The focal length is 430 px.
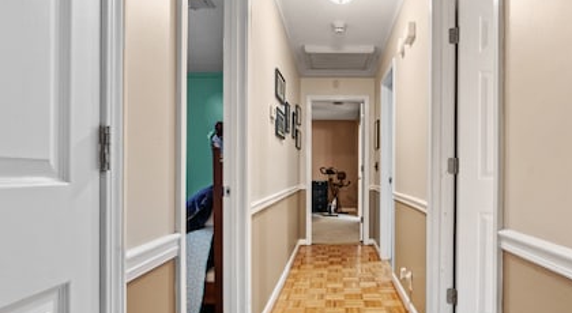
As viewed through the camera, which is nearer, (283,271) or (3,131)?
(3,131)

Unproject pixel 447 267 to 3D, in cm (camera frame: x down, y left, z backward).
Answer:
(58, -85, -219)

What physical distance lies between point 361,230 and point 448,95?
3.91 metres

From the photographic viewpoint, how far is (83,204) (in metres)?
0.84

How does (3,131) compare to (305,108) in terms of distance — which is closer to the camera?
(3,131)

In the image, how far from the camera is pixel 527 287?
1095 millimetres

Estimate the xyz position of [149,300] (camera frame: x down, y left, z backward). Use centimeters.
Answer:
(37, 34, -115)

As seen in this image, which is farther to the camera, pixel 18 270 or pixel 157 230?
pixel 157 230

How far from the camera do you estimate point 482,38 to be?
2.17 meters

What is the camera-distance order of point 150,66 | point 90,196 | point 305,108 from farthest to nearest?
point 305,108
point 150,66
point 90,196

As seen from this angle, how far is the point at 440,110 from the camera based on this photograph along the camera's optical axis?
7.19ft

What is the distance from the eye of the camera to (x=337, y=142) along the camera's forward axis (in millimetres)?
10315

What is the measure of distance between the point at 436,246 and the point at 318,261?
2503 millimetres

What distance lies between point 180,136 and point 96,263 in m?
0.54

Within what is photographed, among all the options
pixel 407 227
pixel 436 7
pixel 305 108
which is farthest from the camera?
pixel 305 108

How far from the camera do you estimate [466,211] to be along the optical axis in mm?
2154

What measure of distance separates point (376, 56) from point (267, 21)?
84.6 inches

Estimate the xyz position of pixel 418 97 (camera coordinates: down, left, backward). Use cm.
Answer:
(-37, -84, -263)

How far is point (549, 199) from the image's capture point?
97 centimetres

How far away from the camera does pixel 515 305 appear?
117 centimetres

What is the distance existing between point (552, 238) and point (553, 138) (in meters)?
0.24

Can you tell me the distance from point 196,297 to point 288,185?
1.60m

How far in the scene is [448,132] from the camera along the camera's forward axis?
218 cm
